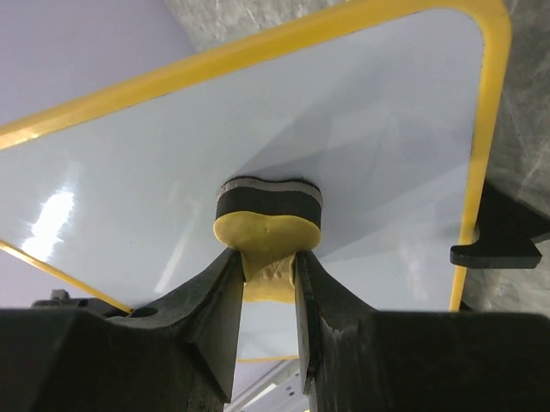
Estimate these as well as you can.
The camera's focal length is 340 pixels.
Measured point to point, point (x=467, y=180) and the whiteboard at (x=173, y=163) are 10.7 cm apart.
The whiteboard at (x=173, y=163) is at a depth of 12.0 cm.
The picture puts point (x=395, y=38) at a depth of 8.5 cm.
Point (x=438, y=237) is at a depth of 15.0 cm.
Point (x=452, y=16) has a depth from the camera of 8.2 cm.
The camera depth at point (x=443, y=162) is 11.6 cm.
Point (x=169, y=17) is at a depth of 55.0 cm.
